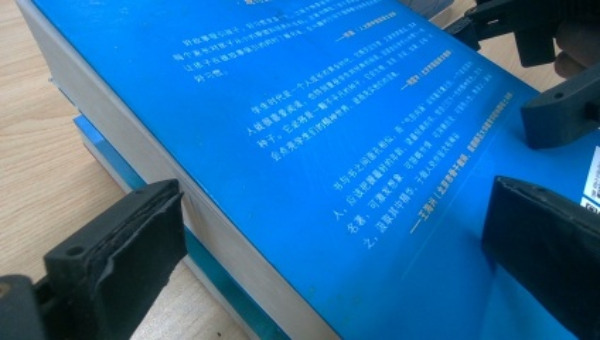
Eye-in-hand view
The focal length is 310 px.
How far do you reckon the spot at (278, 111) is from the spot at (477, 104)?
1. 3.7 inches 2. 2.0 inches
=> 1. 3.7 inches
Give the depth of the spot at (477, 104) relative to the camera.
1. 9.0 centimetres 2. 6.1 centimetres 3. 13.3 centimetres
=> 3. 13.3 centimetres
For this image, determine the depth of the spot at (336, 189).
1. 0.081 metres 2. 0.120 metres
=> 1. 0.081 metres
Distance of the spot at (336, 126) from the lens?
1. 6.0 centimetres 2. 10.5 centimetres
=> 2. 10.5 centimetres
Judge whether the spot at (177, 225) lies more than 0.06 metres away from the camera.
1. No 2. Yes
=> 2. Yes
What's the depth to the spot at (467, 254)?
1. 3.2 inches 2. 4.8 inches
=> 1. 3.2 inches
